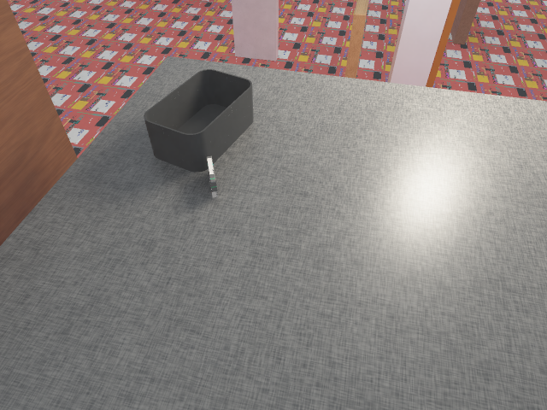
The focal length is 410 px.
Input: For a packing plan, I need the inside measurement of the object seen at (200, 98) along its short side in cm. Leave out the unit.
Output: 9.3
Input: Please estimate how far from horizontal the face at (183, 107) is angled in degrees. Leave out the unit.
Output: 90
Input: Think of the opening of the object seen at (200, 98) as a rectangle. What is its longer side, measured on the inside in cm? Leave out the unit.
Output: 15.9
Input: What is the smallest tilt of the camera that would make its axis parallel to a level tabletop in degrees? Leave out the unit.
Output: 46
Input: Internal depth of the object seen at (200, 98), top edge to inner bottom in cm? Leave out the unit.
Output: 6.3
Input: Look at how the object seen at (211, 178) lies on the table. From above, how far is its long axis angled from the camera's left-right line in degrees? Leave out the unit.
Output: 78
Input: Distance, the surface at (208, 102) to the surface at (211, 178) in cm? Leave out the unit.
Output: 22.1
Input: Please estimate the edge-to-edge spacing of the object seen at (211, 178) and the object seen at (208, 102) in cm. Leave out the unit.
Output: 0.6
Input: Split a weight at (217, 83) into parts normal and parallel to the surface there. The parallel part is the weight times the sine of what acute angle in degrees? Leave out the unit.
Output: 90
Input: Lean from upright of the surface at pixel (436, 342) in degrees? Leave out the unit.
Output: 90
